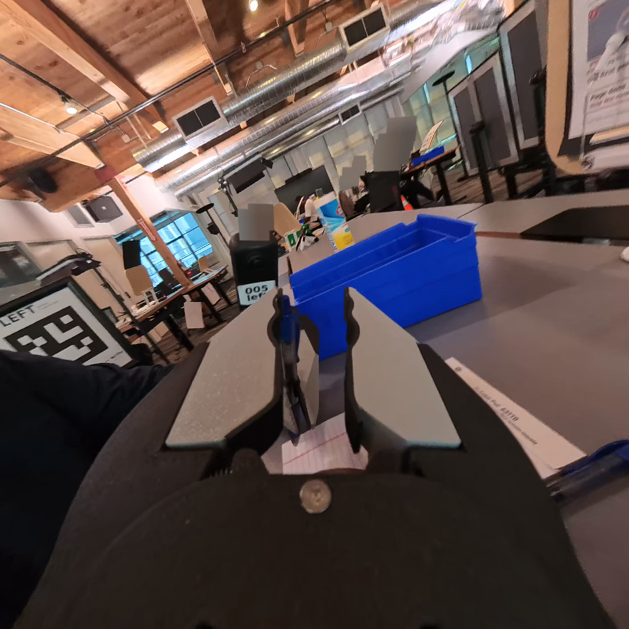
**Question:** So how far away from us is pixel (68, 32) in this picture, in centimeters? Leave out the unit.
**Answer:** 245.6

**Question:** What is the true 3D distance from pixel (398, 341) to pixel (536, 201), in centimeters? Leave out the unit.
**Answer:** 69.9

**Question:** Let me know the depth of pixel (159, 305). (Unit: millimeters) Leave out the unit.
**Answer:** 2259

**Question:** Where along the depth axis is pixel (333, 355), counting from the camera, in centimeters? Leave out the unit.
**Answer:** 39.6

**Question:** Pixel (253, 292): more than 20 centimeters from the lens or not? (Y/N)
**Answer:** Y

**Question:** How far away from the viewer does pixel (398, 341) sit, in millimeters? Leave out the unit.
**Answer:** 94

